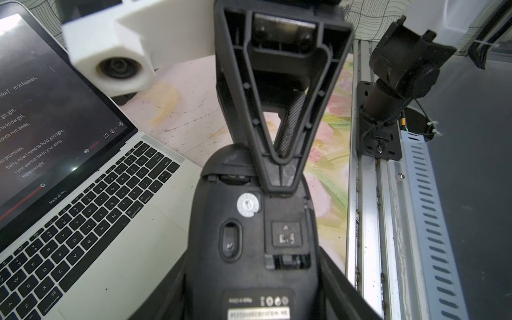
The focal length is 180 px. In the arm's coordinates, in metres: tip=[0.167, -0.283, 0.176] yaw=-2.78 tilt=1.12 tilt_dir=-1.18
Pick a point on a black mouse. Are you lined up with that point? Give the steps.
Black mouse: at (249, 236)
Spot straight below the gripper: (252, 257)
Error right in the image: about 0.001 m
Error up in the image: about 0.002 m
Image right, in the arm's axes = (cos(yaw), sin(yaw)) = (cos(-2.78), sin(-2.78)) = (-0.935, -0.354)
Image up, in the arm's axes = (-sin(yaw), cos(yaw)) = (0.354, -0.935)
Move = error right * image right + error up * image up = 0.001 * (-0.935, -0.354) + 0.002 * (0.354, -0.935) = (0.000, -0.002) m
New position = tip + move = (0.167, -0.283) + (0.000, -0.002) = (0.167, -0.285) m
Distance to move = sqrt(0.000^2 + (-0.002)^2) = 0.002 m
Lined up (within 0.02 m)? 0.002 < 0.02, so yes
